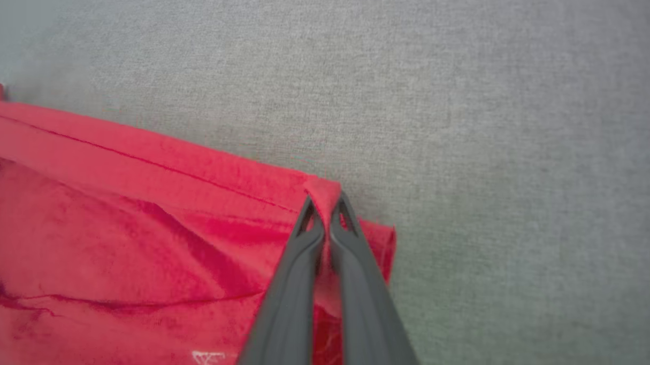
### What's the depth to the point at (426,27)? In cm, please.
16.0 cm or so.

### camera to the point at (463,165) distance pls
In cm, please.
It's roughly 13.2 cm from the lens.

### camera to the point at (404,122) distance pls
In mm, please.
Roughly 144 mm from the viewpoint.

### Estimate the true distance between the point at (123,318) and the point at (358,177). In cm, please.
Around 16.0 cm.

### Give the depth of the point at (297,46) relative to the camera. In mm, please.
Somewhere near 176 mm.

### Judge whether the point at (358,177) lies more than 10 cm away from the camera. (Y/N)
Y

